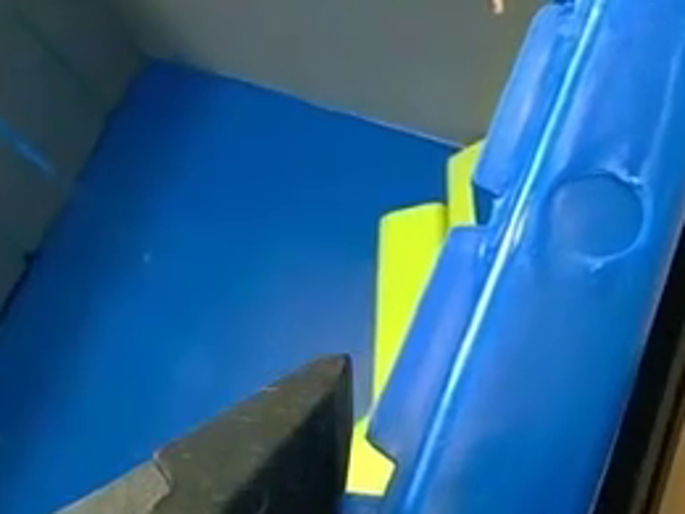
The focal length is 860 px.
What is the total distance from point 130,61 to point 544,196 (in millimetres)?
295

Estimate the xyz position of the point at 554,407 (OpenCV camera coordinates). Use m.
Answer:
(0.021, 0.015, 0.081)

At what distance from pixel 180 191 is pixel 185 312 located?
0.160 ft

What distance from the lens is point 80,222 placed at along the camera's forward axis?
0.34m

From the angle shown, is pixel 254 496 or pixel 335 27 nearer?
pixel 254 496

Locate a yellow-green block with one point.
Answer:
[412, 291]

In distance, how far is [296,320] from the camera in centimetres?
30.7

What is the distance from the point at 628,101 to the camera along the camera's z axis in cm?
8.9

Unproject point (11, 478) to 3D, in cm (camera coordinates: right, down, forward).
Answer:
(-11.0, 7.5, 31.1)

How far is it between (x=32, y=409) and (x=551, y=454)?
27.2 centimetres

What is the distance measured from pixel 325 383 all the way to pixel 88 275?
256mm

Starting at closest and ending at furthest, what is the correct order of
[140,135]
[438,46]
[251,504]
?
[251,504] < [438,46] < [140,135]

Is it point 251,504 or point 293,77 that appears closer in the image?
point 251,504

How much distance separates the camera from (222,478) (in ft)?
0.24

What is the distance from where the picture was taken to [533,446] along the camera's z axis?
80 mm

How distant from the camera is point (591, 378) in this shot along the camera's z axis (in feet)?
0.27

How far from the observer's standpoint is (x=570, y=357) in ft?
0.27

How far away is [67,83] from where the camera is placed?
1.088ft
